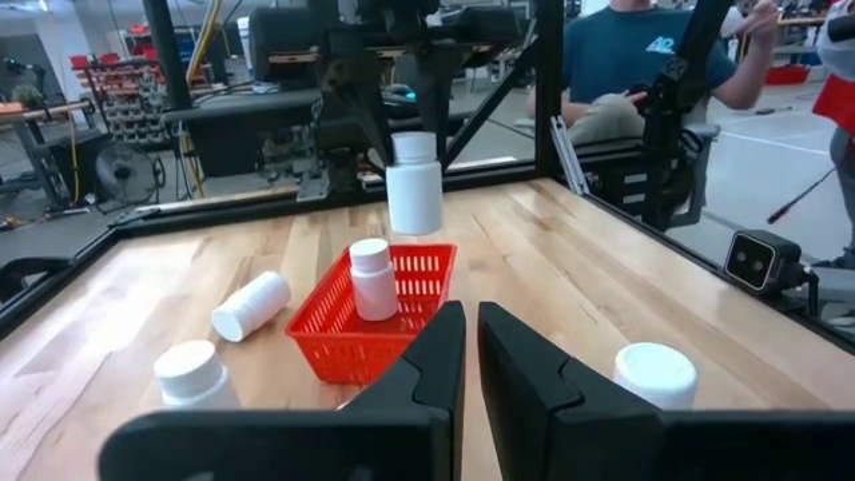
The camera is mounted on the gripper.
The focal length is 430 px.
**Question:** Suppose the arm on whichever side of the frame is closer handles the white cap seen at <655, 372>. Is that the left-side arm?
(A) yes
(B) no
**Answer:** (B) no

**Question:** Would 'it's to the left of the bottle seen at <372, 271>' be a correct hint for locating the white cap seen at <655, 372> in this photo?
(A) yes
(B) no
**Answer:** (B) no

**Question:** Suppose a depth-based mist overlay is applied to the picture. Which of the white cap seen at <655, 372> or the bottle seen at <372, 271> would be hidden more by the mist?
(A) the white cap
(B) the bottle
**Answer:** (B) the bottle

